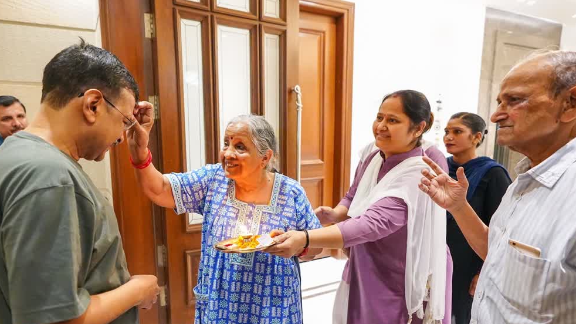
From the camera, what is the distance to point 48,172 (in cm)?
56

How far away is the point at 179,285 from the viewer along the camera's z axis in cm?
212

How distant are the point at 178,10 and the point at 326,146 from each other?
1832 millimetres

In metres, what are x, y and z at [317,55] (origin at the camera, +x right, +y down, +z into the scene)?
(0.28, -1.04, 3.02)

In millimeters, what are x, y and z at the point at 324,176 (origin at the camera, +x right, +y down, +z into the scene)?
(371, 153, 3183)

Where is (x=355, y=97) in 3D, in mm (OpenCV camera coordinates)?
(675, -651, 3141)

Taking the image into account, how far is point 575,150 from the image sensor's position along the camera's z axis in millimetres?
767

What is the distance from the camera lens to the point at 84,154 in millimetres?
731

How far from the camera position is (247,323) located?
1.19m

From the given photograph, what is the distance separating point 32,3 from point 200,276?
2.01 m

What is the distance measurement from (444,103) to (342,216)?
104 inches

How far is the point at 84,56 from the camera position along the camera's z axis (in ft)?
2.24

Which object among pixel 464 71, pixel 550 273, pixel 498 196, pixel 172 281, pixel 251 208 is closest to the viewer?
pixel 550 273

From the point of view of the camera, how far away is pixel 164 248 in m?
2.09

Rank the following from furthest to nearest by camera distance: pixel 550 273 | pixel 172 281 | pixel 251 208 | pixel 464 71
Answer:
pixel 464 71
pixel 172 281
pixel 251 208
pixel 550 273

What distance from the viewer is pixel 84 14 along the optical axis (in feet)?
6.68

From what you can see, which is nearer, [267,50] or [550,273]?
[550,273]

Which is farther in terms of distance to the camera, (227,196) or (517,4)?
(517,4)

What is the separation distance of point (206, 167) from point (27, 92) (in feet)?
5.13

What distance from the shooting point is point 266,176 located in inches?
50.5

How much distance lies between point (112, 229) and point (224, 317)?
0.67 metres

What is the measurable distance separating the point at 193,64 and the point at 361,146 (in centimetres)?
192

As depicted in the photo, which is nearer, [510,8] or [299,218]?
[299,218]
